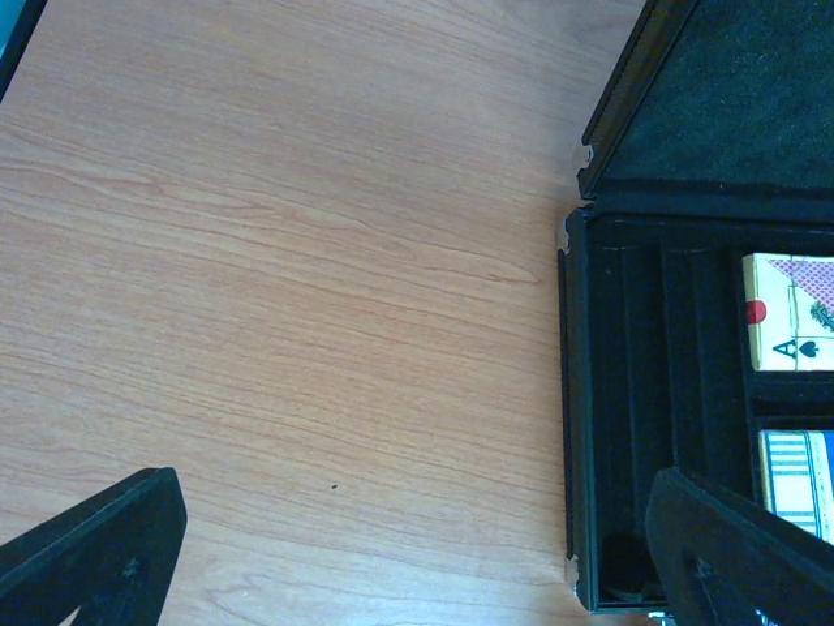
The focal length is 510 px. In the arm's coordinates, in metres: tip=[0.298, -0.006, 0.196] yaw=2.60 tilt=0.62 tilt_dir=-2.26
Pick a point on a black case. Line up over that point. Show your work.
Black case: pixel (708, 172)
Spot straight below the gripper: (381, 438)
Gap right in the image ≈ 0.167 m
Gap up in the image ≈ 0.137 m
Image right, in the arm's axes = (cos(yaw), sin(yaw)) = (cos(2.60), sin(2.60)) = (-0.857, 0.516)
Image up, in the arm's axes = (-sin(yaw), cos(yaw)) = (-0.516, -0.857)
Move = gap right × image right + gap up × image up = 0.167 × (-0.857, 0.516) + 0.137 × (-0.516, -0.857) = (-0.214, -0.031) m
New position = tip + move = (0.298, -0.006) + (-0.214, -0.031) = (0.084, -0.037) m
Length of the move = √((-0.214)² + (-0.031)²) = 0.216 m
Lined up before the move (within 0.02 m)? 0.216 ≥ 0.02, so no
